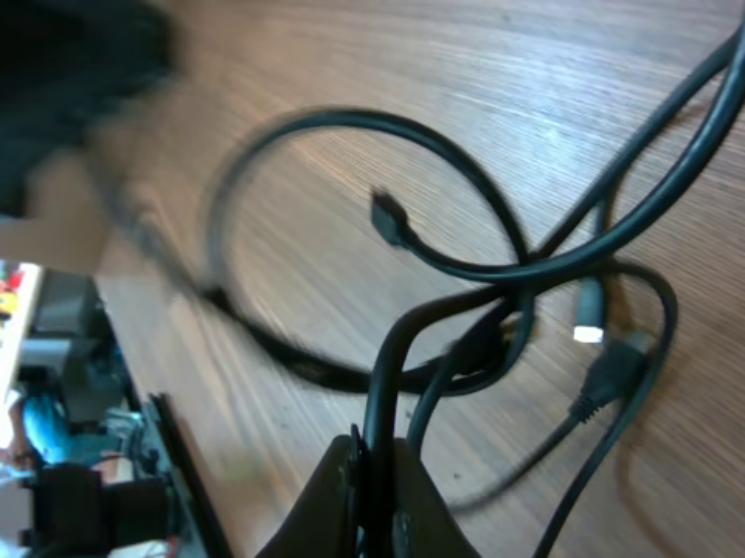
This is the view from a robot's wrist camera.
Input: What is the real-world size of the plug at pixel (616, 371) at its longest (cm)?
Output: roughly 5.4 centimeters
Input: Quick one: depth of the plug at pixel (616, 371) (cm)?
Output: roughly 23.4 centimeters
